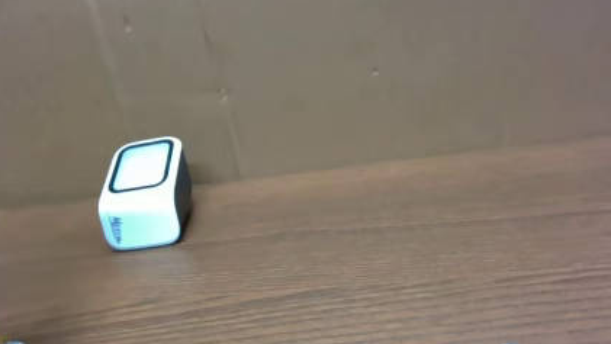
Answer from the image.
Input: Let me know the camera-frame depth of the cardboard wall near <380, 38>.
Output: Approximately 0.573 meters.
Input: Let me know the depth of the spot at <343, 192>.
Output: Approximately 0.569 meters.
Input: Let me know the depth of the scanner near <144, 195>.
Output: Approximately 0.503 meters.
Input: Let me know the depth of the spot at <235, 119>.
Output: Approximately 0.627 meters.
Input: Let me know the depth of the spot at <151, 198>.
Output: Approximately 0.500 meters.
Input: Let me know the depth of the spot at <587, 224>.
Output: Approximately 0.439 meters.
